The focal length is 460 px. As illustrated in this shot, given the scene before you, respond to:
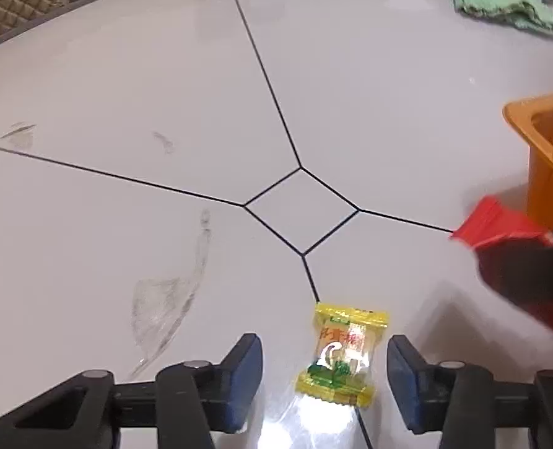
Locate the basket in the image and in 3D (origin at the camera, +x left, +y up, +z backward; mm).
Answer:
(526, 118), at (-124, 54, -205)

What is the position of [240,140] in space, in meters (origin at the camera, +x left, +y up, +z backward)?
(0.023, 0.053, -0.287)

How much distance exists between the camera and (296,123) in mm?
298

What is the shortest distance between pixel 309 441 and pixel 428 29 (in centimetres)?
38.5

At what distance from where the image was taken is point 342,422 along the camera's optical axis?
0.179 meters

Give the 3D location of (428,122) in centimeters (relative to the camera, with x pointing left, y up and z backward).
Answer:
(-10.5, 7.2, -30.7)

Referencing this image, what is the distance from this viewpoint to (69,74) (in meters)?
0.339

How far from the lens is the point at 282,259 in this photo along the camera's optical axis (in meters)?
0.230

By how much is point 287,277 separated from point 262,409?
0.067 meters

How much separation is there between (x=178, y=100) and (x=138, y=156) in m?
0.061

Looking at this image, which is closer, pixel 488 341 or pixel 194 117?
pixel 488 341

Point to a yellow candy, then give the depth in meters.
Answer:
(341, 363), 0.180 meters

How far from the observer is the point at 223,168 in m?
0.270

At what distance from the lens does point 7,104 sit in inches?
12.41

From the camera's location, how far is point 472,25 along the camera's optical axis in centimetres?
42.2

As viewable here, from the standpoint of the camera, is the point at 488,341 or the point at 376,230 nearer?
the point at 488,341

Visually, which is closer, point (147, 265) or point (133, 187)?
point (147, 265)

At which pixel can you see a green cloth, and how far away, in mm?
[500,1], 423 mm

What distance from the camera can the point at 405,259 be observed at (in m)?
0.232

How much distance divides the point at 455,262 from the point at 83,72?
0.310m
